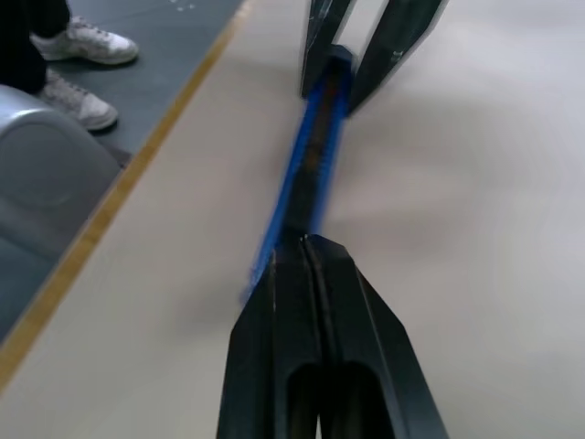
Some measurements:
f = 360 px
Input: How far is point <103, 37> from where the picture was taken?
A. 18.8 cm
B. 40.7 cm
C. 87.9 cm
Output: C
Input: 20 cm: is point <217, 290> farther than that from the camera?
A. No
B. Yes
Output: A
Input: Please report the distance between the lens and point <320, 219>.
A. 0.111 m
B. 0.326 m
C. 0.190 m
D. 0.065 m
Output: A
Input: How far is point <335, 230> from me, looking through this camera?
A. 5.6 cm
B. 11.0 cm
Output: B
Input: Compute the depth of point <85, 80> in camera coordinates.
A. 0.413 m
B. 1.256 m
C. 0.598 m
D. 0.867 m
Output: D
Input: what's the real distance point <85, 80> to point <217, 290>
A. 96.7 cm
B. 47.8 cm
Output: A
